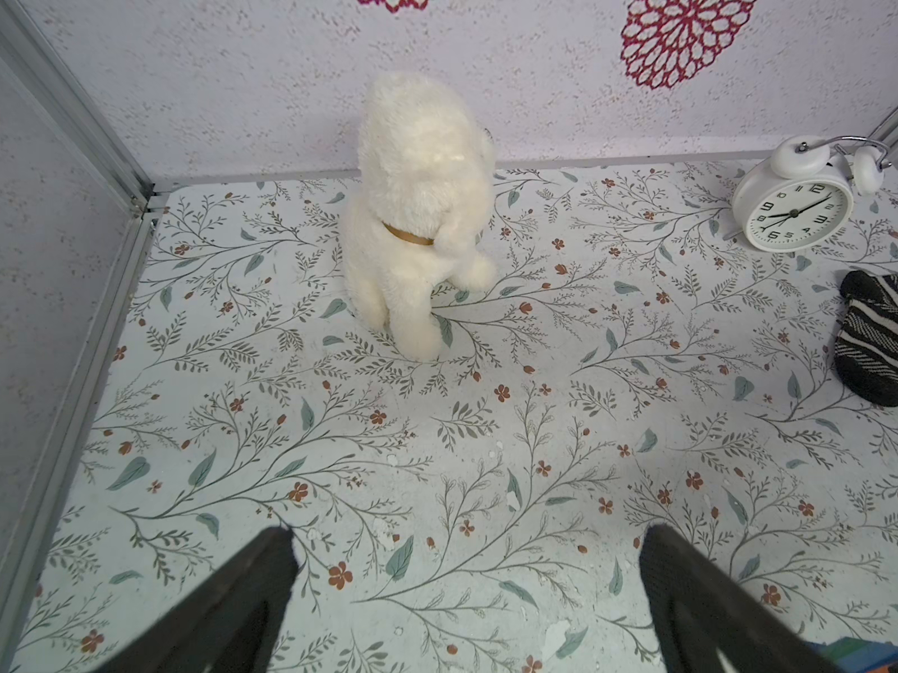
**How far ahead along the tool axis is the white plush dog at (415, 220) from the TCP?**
22.9 cm

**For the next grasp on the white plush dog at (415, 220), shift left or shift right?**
left

